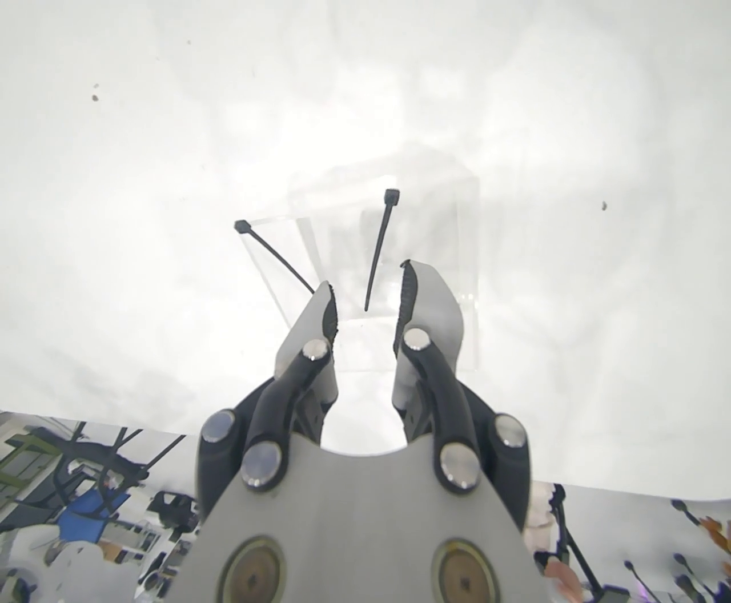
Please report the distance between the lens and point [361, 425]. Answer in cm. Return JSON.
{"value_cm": 26.2}
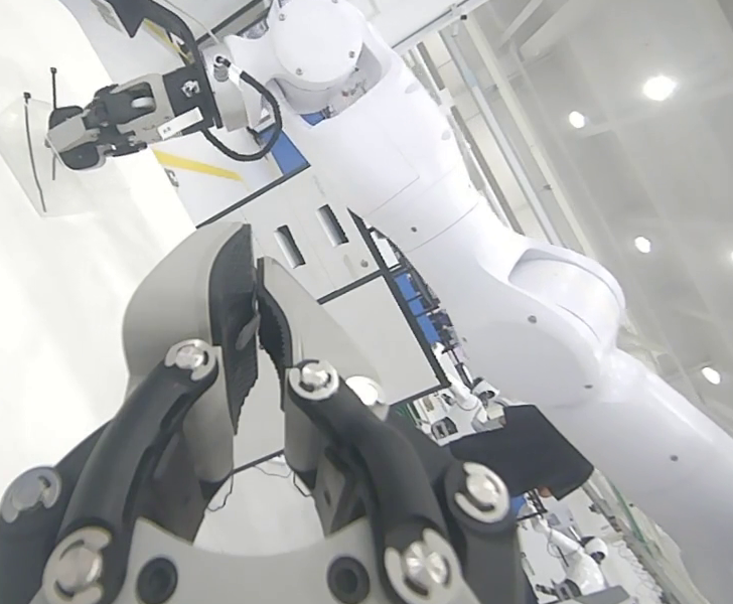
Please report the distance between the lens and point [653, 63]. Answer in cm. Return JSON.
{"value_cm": 365.9}
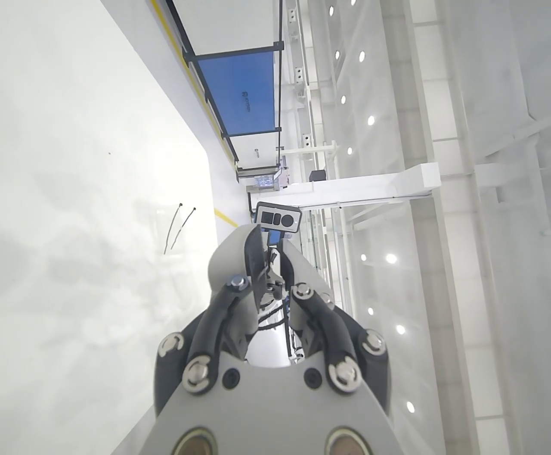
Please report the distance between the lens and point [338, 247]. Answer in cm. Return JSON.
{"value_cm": 550.7}
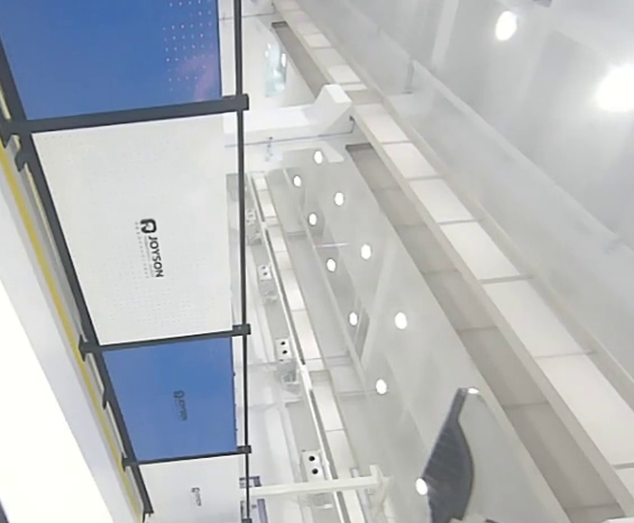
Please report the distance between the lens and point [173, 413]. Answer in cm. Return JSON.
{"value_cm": 303.7}
